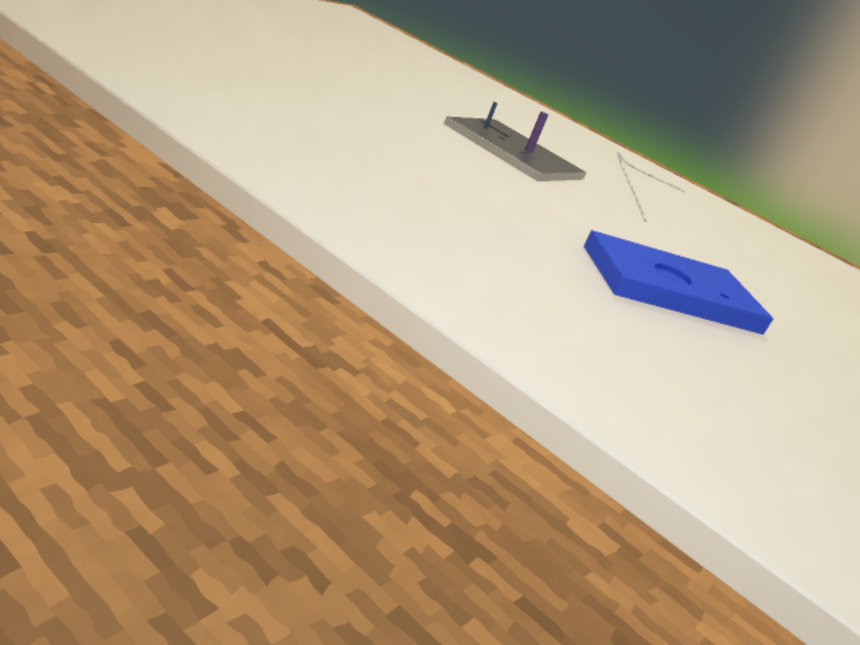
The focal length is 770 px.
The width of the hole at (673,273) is 41 millimeters.
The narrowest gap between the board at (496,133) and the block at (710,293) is 184 millimeters.
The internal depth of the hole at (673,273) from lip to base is 6 millimeters.
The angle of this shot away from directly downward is 62 deg.
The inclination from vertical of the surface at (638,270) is 90 deg.
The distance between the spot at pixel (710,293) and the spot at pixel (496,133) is 426 millimeters.
